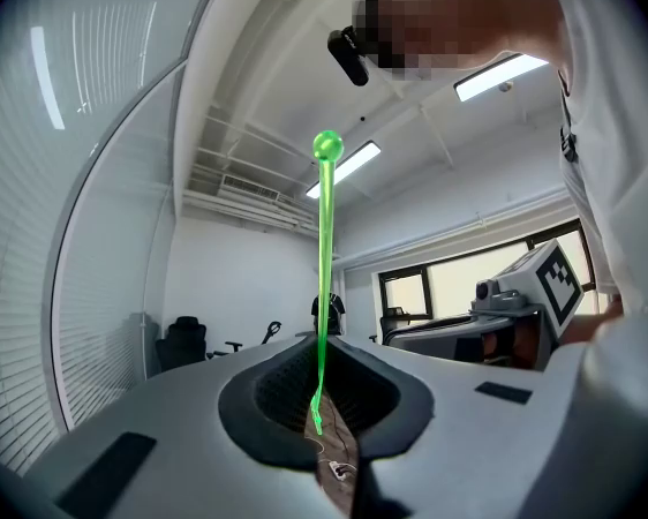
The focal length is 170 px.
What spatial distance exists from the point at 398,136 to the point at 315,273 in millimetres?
2916

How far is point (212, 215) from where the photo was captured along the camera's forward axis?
2.566m

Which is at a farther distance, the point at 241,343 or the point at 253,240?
the point at 253,240

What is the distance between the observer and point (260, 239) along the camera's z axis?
120.79 inches

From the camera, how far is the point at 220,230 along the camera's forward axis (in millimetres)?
2613

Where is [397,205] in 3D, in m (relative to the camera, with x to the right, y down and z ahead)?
(1.299, -0.941, 2.859)

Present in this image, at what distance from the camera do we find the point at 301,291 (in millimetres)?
3386

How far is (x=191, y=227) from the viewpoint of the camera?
90.21 inches

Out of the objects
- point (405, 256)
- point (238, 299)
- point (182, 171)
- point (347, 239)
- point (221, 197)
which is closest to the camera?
point (182, 171)

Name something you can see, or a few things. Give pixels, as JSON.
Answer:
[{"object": "stick", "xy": [323, 292]}]

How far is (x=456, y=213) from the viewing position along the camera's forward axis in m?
2.113

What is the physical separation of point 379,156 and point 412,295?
2.369m

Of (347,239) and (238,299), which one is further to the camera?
(347,239)

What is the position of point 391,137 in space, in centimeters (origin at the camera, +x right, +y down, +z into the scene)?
(93.0, -164.9, 197.5)

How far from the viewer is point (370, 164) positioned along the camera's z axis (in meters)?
2.465

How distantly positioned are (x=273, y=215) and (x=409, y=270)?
2.573 meters

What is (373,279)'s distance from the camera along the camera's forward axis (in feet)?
10.667

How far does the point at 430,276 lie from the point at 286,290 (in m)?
2.558
